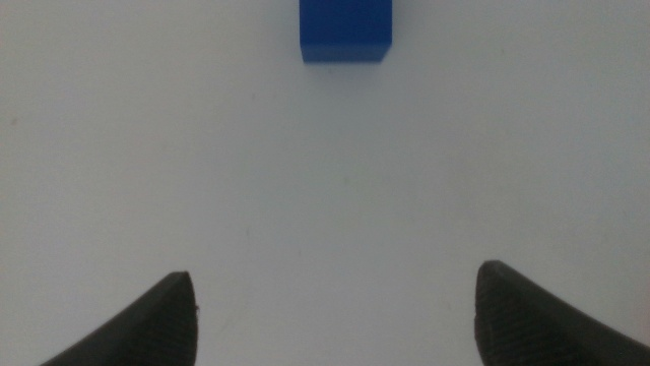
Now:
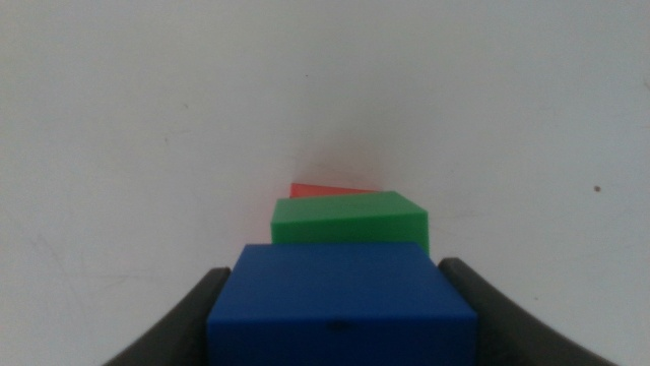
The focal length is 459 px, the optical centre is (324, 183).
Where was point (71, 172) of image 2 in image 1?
[542, 239]
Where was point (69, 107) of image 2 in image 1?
[549, 191]
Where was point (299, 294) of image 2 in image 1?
on the gripper
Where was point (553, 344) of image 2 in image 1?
on the gripper
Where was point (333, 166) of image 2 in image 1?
out of view
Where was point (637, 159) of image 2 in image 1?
out of view
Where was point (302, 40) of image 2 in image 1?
out of view
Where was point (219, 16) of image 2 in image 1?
out of view
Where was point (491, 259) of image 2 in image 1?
out of view
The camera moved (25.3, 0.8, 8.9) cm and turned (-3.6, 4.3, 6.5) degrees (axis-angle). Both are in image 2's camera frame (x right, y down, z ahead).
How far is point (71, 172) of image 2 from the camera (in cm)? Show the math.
Match in image 1: (542, 239)
Lens distortion: small
With the camera's turn undone = (542, 239) rotated by (3.6, -4.3, -6.5) degrees = (504, 186)
Shift in x = 504 - 71 = 433 px
Pixels from centre = 504 - 324 = 180 px
Depth = (focal length * move right - pixels from centre * move ahead) / shift = (459 * 25.3 - 180 * 8.9) / 433 = (11612.7 - 1602) / 433 = 10010.7 / 433 = 23.1 cm
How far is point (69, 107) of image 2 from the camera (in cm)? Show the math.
Match in image 1: (549, 191)
Lens distortion: small
With the camera's turn undone = (549, 191) rotated by (3.6, -4.3, -6.5) degrees = (506, 140)
Shift in x = 506 - 69 = 437 px
Pixels from centre = 506 - 324 = 182 px
Depth = (focal length * move right - pixels from centre * move ahead) / shift = (459 * 25.3 - 182 * 8.9) / 437 = (11612.7 - 1619.8) / 437 = 9992.9 / 437 = 22.9 cm
